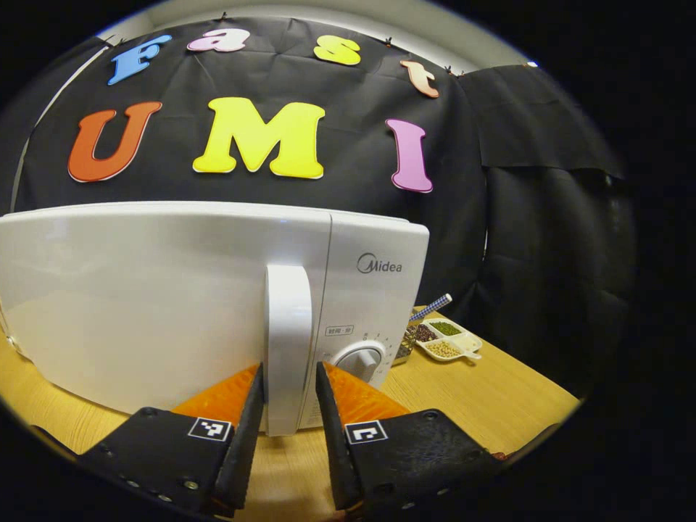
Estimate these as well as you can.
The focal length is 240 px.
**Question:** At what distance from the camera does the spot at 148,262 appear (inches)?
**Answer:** 3.3 in

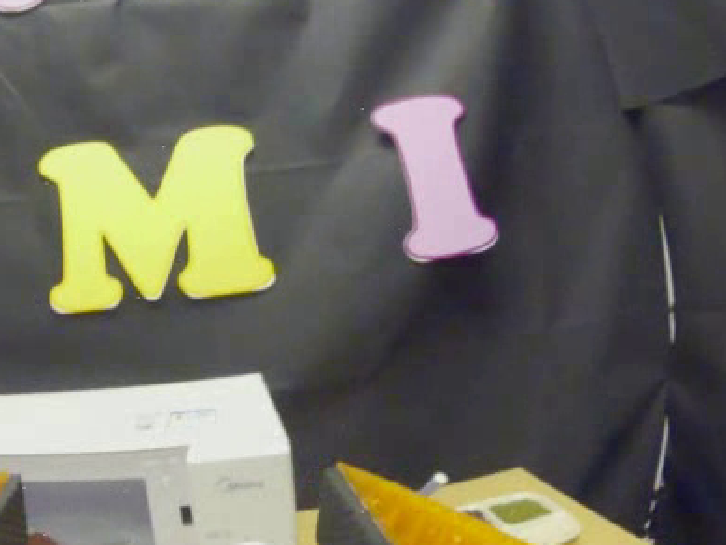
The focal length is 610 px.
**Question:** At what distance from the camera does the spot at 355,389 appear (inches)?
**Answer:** 36.6 in

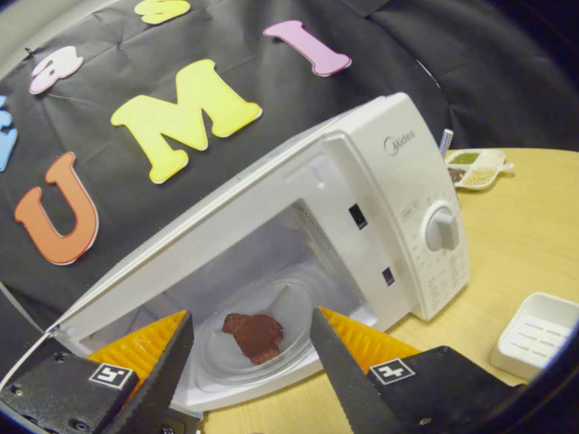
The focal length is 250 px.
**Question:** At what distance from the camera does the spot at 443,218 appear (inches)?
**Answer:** 7.0 in

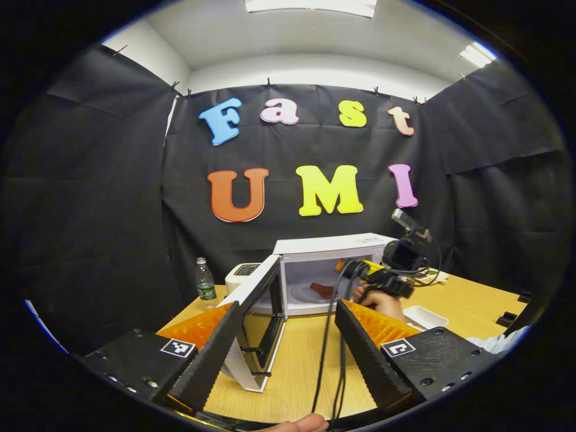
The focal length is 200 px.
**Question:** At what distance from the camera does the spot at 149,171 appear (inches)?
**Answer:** 29.3 in

